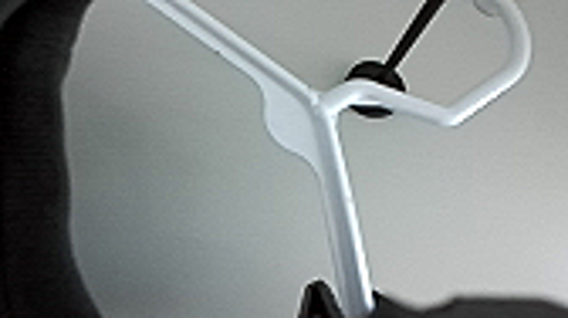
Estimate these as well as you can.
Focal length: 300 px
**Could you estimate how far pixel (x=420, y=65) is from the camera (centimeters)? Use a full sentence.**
Pixel (x=420, y=65) is at a depth of 21.2 centimeters.

